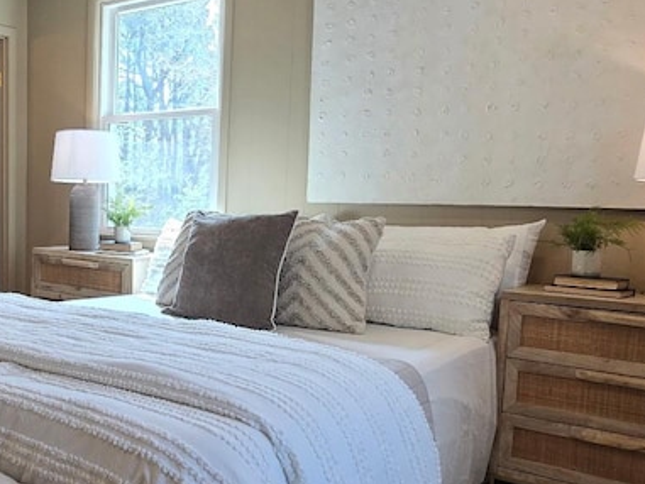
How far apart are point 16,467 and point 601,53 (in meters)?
2.47

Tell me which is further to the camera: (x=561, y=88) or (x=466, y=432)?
(x=561, y=88)

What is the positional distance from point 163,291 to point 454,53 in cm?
151

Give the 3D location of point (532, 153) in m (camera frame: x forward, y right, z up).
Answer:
(3.00, 0.75, 0.33)

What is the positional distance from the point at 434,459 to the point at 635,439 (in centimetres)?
89

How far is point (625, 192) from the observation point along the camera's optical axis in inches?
112

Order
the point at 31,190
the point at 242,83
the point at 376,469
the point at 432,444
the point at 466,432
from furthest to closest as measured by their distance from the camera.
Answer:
the point at 31,190 > the point at 242,83 > the point at 466,432 > the point at 432,444 > the point at 376,469

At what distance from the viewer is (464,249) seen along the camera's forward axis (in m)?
2.76

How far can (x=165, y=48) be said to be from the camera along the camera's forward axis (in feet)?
13.0

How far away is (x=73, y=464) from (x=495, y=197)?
85.0 inches

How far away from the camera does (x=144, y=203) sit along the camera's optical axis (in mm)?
4035

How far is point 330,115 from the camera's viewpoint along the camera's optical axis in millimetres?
3370

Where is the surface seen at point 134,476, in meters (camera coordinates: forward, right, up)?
(1.23, -0.33, -0.41)

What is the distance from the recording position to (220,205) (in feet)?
12.1

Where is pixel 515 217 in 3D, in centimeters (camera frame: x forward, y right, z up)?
(305, 71, 9)

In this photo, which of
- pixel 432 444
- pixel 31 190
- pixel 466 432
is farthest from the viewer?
pixel 31 190

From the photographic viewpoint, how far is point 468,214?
10.3 feet

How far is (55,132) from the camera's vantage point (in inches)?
169

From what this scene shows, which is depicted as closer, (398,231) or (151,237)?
(398,231)

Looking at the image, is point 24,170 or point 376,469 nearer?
point 376,469

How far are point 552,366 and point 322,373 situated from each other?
1.14 metres

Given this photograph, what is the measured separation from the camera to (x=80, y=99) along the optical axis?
4.17 m

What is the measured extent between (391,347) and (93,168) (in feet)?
6.86
